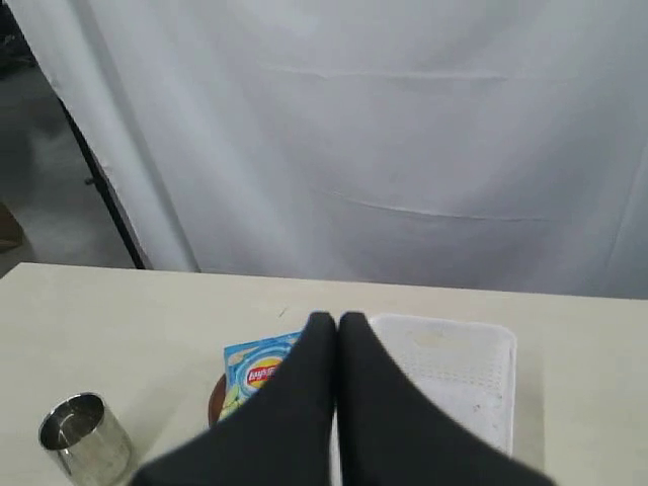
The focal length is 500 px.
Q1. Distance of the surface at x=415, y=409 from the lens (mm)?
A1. 76 millimetres

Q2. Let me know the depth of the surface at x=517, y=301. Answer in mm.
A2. 641 millimetres

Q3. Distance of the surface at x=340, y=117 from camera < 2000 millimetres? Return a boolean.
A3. true

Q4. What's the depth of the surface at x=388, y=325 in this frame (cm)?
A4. 52.9 centimetres

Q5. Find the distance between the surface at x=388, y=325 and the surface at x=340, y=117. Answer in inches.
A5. 19.6 inches

